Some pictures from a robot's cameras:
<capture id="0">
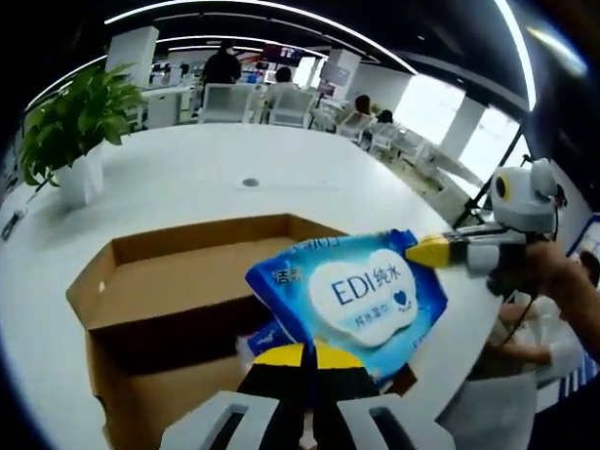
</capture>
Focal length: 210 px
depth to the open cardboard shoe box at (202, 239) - 285 millimetres.
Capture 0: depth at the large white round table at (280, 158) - 645 millimetres.
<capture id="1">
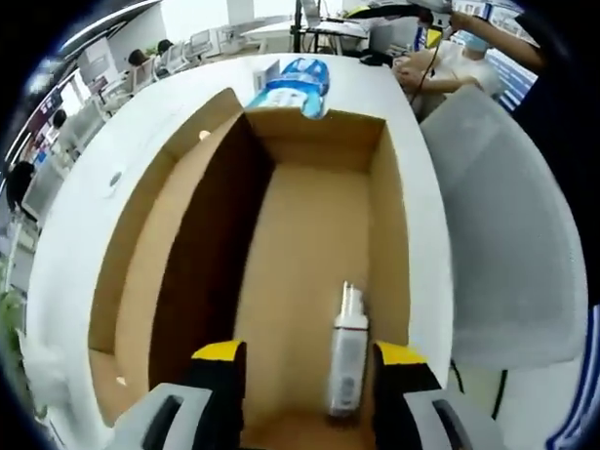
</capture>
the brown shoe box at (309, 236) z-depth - 219 millimetres.
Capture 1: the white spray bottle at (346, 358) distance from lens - 133 millimetres.
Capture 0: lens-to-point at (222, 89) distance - 1477 millimetres.
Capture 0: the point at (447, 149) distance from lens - 3465 millimetres.
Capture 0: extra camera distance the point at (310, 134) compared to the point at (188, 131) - 288 millimetres.
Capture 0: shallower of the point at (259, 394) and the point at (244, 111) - The point at (259, 394).
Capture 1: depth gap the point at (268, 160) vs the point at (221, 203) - 81 millimetres.
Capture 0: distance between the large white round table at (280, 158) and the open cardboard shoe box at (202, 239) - 438 millimetres.
